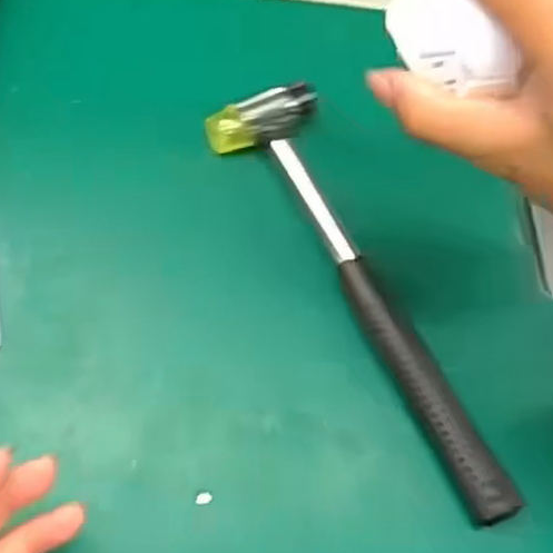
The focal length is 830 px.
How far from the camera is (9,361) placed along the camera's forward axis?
0.404 metres

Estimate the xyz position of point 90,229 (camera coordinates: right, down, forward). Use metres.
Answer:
(-0.098, -0.024, 0.431)

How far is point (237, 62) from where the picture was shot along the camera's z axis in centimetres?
49.2

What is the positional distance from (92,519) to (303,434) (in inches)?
4.25

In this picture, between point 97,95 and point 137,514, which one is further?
point 97,95

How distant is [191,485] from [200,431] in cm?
2.5

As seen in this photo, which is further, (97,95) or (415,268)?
(415,268)

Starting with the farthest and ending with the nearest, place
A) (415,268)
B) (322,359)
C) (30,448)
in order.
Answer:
(415,268) → (322,359) → (30,448)

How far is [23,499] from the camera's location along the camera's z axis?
0.328m

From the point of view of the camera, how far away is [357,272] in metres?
0.438

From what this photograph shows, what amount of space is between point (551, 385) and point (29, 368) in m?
0.279

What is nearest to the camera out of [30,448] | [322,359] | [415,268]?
[30,448]

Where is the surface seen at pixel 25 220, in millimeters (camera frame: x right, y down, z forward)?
(-132, -28, 424)

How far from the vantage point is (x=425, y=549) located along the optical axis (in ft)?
1.378

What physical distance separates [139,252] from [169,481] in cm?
11.4

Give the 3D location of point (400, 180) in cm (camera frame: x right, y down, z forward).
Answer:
(7.5, -6.0, 52.8)

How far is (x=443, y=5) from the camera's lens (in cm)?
30.3

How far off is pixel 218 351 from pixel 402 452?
9.9 cm

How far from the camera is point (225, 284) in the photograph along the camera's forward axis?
439 mm

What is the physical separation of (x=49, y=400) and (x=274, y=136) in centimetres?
18.1

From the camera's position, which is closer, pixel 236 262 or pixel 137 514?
pixel 137 514

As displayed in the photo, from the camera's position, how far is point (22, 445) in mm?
394

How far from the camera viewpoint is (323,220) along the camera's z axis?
0.445 metres
